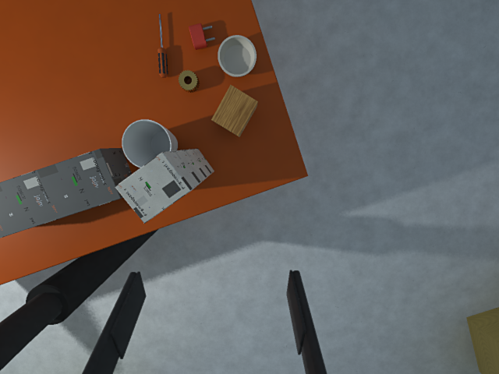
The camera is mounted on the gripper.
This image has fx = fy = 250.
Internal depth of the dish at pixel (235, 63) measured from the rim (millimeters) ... 17
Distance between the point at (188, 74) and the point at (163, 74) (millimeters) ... 46
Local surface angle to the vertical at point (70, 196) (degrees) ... 90
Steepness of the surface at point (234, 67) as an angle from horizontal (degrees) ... 1
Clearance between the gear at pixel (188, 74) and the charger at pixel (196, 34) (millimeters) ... 39
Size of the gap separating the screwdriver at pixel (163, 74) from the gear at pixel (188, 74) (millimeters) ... 23
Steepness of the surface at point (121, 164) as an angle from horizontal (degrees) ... 90
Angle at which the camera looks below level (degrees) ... 80
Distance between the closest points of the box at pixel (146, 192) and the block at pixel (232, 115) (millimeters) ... 59
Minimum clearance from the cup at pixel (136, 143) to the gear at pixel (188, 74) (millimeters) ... 76
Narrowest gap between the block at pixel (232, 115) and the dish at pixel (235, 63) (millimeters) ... 24
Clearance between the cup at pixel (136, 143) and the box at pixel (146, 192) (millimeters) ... 4
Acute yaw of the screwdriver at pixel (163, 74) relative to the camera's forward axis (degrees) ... 3
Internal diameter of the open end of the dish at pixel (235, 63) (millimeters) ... 60
